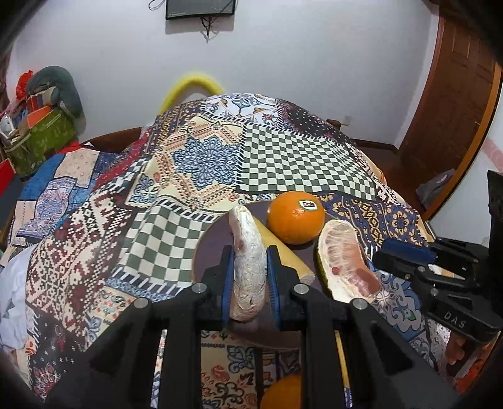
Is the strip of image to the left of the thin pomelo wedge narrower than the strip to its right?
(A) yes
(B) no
(B) no
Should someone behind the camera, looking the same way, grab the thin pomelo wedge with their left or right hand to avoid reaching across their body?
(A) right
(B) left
(A) right
